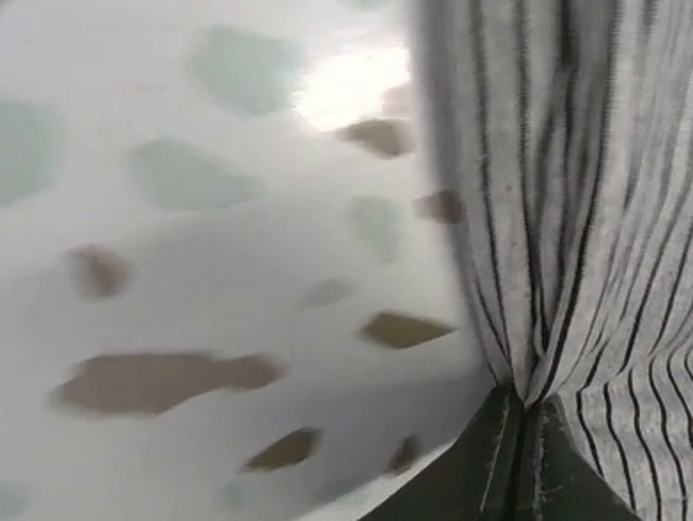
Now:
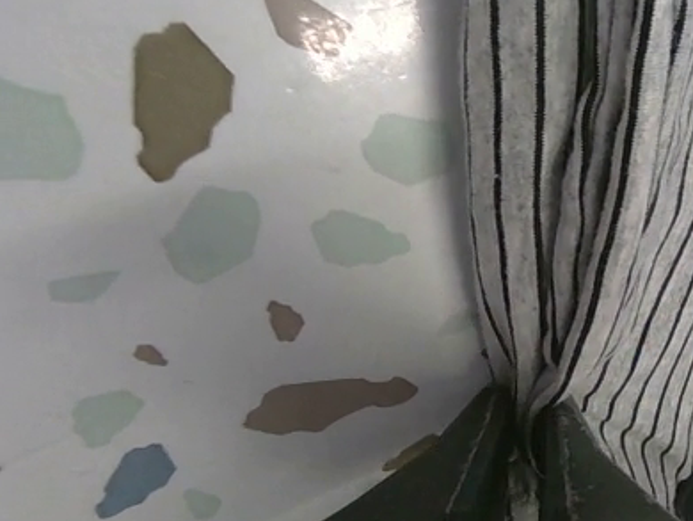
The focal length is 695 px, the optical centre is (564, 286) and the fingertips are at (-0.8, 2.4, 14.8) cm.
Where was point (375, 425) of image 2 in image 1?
[232, 413]
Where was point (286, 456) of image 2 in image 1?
[111, 444]
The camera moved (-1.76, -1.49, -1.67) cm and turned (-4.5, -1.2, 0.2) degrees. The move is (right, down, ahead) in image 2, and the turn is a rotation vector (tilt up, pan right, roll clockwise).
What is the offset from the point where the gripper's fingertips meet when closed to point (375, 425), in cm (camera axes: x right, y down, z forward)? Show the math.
Same point in image 1: (232, 413)
Lens distortion: small
With the camera's turn undone = (232, 413) rotated by (4.5, 1.2, -0.2) degrees = (254, 357)
Parallax in x = 254 − 375 = -121 px
Pixels from centre = 254 − 564 = -310 px
Depth = (focal length × move right − pixels from centre × move ahead) ÷ parallax = (695 × (-1.76) − (-310) × (-1.67)) ÷ (-121) = (-1223.2 − 517.7) ÷ (-121) = -1740.9 ÷ (-121) = 14.4 cm
Right of the camera = (x − centre x) × depth ÷ focal length = (375 − 564) × 14.4 ÷ 695 = -3.9 cm
Down from the camera = (y − centre y) × depth ÷ focal length = (425 − 286) × 14.4 ÷ 695 = 2.9 cm
Offset = (right, down, depth) − fingertips = (-3.9, 2.9, 14.4) − (-0.8, 2.4, 14.8) = (-3.1, 0.5, -0.4) cm
Between the fingers? maybe
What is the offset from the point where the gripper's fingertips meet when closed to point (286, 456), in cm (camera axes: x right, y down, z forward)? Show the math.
Same point in image 1: (111, 444)
Lens distortion: small
With the camera's turn undone = (111, 444) rotated by (4.5, 1.2, -0.2) degrees = (138, 387)
Parallax in x = 138 − 286 = -148 px
Pixels from centre = 138 − 564 = -426 px
Depth = (focal length × move right − pixels from centre × move ahead) ÷ parallax = (695 × (-1.76) − (-426) × (-1.67)) ÷ (-148) = (-1223.2 − 711.42) ÷ (-148) = -1934.62 ÷ (-148) = 13.1 cm
Right of the camera = (x − centre x) × depth ÷ focal length = (286 − 564) × 13.1 ÷ 695 = -5.2 cm
Down from the camera = (y − centre y) × depth ÷ focal length = (456 − 286) × 13.1 ÷ 695 = 3.2 cm
Offset = (right, down, depth) − fingertips = (-5.2, 3.2, 13.1) − (-0.8, 2.4, 14.8) = (-4.4, 0.8, -1.7) cm
Between the fingers? maybe
